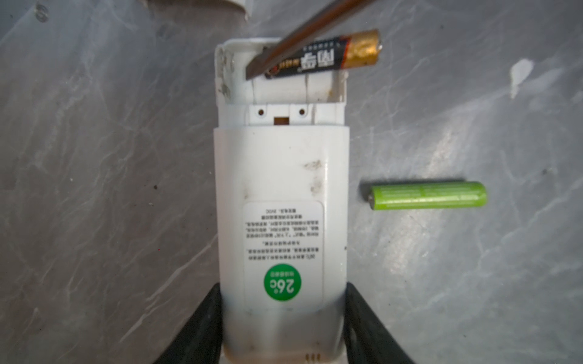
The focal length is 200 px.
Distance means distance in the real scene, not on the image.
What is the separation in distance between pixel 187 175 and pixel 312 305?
8.5cm

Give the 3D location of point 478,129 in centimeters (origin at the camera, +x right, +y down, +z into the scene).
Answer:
(8.2, -2.0, 8.6)

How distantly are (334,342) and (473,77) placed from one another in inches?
4.61

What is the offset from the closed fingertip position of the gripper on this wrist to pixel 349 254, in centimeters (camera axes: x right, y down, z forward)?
(3.4, -1.5, 0.9)

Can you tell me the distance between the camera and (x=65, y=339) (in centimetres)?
14.3

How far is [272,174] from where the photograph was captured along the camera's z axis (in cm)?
7.8

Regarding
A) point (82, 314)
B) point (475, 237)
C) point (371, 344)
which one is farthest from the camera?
point (82, 314)

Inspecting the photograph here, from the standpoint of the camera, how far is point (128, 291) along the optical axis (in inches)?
5.03

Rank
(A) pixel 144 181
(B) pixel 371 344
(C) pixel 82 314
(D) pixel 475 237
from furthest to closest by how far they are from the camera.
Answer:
(C) pixel 82 314 > (A) pixel 144 181 > (D) pixel 475 237 > (B) pixel 371 344

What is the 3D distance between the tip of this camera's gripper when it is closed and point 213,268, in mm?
45

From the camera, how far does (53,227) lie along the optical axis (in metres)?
0.129

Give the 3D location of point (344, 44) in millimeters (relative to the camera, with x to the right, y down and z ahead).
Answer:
(21, -43, 70)

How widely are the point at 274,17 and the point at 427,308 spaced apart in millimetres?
149

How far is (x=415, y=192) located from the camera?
0.282 feet

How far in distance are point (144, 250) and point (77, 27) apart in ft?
0.383

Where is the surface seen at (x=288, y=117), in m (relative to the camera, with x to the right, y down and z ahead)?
(0.002, -0.023, 0.081)

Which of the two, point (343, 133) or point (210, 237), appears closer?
point (343, 133)

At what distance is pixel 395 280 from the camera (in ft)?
0.334

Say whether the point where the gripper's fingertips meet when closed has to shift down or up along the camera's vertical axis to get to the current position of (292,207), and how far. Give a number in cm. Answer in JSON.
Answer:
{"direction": "up", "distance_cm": 4.0}

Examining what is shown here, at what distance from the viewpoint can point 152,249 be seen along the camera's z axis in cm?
12.0

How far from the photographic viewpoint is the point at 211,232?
0.113 meters

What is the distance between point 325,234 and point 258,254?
1.08 inches

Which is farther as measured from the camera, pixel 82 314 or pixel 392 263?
pixel 82 314

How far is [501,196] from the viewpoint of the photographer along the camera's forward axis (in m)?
0.089

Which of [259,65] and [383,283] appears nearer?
[259,65]

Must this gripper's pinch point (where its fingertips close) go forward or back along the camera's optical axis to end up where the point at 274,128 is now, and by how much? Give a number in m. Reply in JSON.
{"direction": "back", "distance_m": 0.017}
